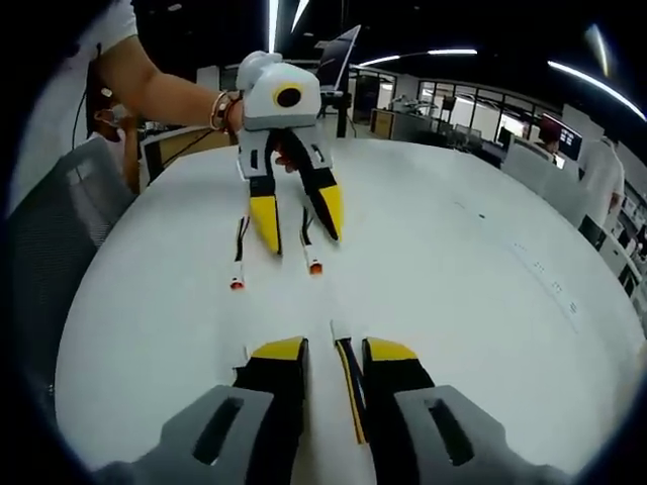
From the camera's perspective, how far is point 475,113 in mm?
3826

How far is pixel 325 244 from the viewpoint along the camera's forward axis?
0.668ft

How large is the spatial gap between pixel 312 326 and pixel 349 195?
20.0 centimetres

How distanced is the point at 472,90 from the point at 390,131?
2966 mm

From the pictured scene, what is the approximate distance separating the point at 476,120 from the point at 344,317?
20.394 ft

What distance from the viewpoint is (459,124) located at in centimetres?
391.3

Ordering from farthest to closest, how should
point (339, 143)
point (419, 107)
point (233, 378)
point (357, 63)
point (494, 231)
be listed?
point (357, 63), point (419, 107), point (339, 143), point (494, 231), point (233, 378)

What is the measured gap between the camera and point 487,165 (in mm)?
689

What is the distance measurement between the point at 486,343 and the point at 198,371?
0.676 feet

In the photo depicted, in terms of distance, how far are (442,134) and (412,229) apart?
5070 millimetres

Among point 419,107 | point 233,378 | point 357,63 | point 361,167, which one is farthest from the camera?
point 357,63

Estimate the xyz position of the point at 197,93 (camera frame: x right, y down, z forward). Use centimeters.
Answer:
(-18.6, -21.1, 19.5)

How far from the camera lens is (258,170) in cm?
17.9

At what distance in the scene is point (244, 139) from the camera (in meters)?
0.182

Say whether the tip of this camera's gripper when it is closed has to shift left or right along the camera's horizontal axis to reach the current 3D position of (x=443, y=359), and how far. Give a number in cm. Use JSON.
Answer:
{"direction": "right", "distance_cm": 6.4}

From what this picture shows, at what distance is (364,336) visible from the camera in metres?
0.131

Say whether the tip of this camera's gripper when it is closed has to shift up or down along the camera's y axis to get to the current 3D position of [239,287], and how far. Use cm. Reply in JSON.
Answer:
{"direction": "up", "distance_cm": 2.2}

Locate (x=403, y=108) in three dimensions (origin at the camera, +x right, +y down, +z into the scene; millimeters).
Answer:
(1803, -3409, 4320)

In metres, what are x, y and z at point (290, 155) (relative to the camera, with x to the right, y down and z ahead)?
(-0.045, -0.099, 0.217)

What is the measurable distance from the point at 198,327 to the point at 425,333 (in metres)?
0.161

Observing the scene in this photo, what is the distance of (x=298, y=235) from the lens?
8.32 inches

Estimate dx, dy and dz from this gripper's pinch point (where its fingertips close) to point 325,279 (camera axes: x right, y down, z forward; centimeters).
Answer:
(-1.6, -2.8, 4.1)

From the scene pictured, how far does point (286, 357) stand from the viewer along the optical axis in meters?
0.087

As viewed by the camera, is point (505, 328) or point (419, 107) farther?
point (419, 107)

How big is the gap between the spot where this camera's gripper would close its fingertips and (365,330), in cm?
1.4

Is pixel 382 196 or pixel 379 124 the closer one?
pixel 382 196

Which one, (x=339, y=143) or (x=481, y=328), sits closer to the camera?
(x=481, y=328)
